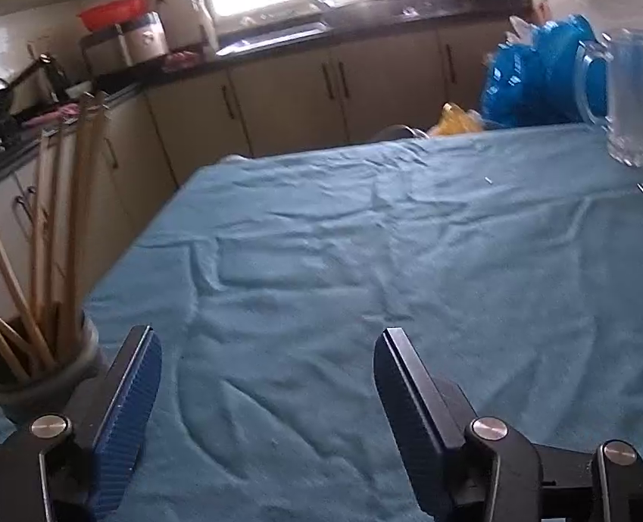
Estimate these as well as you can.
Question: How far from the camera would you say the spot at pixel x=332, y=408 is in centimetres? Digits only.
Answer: 28.5

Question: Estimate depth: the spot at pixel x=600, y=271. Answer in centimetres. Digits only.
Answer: 33.1

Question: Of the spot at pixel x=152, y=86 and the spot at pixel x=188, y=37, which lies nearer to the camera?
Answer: spot at pixel x=152, y=86

